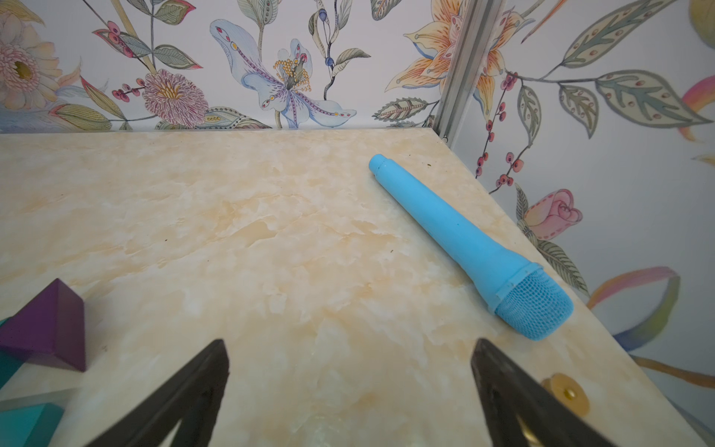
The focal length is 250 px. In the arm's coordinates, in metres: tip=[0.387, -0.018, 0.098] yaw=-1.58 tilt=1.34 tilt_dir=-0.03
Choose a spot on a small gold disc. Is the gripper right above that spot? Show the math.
Small gold disc: pixel (566, 393)
Going straight down, the gripper lands at: (340, 424)
Offset right in the image ≈ 0.147 m
Offset up in the image ≈ 0.016 m
Image right, in the arm's axes = (cos(yaw), sin(yaw)) = (cos(-1.58), sin(-1.58)) = (-0.009, -1.000)
Image up, in the arm's axes = (-sin(yaw), cos(yaw)) = (1.000, -0.009)
Move = offset right × image right + offset up × image up = 0.147 × (-0.009, -1.000) + 0.016 × (1.000, -0.009) = (0.015, -0.147) m
Goal = tip + move = (0.387, -0.018) + (0.015, -0.147) = (0.402, -0.165) m
Length of the move = √(0.015² + (-0.147)²) = 0.148 m
Lined up (within 0.02 m)? 0.148 ≥ 0.02, so no
